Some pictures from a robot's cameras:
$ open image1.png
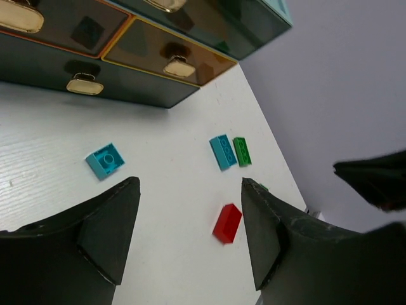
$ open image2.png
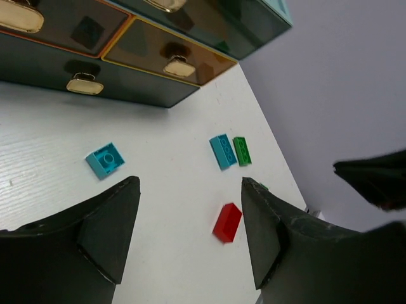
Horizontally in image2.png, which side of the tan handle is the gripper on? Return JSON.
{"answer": "right"}
